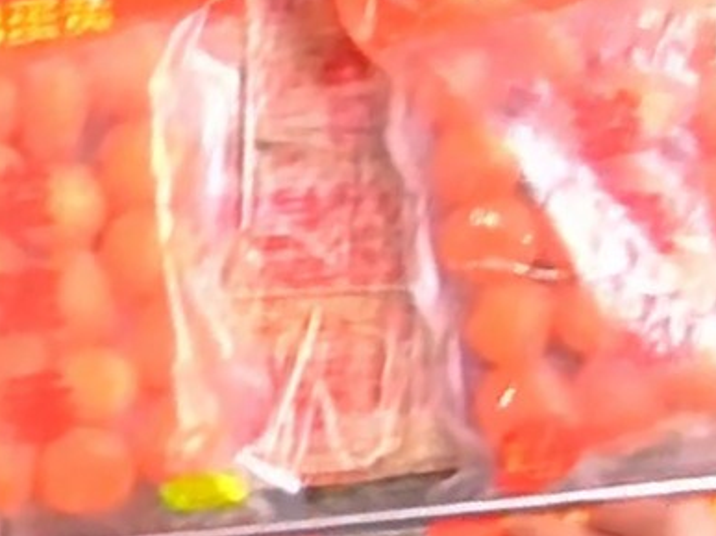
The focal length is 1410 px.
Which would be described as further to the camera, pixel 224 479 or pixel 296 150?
pixel 296 150

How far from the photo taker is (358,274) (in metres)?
0.45

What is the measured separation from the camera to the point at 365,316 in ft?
1.46

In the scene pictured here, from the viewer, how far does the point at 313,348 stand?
1.450 ft

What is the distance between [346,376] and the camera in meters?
0.44

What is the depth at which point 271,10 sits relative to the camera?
1.508ft

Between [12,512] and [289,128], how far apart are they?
0.15 m

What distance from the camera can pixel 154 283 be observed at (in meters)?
0.42

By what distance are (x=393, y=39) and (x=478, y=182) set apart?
0.174 feet

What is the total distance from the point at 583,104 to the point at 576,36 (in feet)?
0.07

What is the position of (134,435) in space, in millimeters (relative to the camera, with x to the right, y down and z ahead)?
(-67, 50, 416)

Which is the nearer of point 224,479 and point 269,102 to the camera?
point 224,479

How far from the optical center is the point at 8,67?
0.42 metres

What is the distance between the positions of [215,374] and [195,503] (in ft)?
0.13

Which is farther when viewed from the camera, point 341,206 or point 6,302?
point 341,206

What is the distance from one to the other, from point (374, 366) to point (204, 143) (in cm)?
8.8

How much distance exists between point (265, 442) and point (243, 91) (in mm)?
112

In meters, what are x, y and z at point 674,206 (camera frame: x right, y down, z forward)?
(0.093, -0.019, 0.434)

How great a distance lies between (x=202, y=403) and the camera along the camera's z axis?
41.3 centimetres

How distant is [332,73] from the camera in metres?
0.46

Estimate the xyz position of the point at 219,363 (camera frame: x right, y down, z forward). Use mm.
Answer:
(-42, 29, 424)
